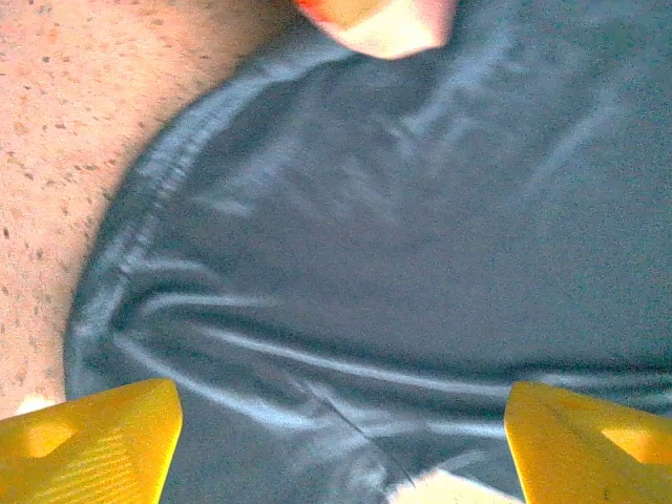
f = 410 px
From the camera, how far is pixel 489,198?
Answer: 0.261 m
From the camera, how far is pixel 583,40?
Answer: 0.276 m
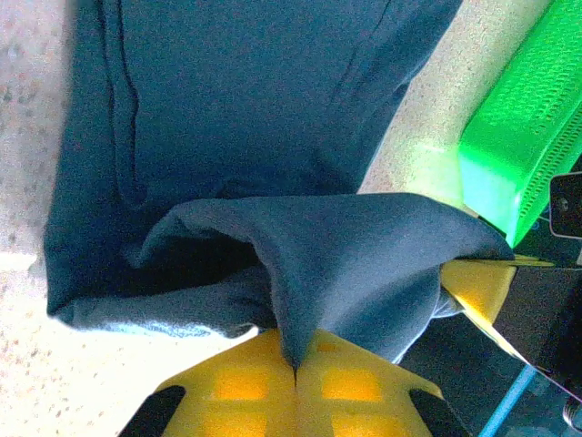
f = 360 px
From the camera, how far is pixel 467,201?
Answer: 0.558 m
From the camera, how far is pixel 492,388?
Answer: 0.683 m
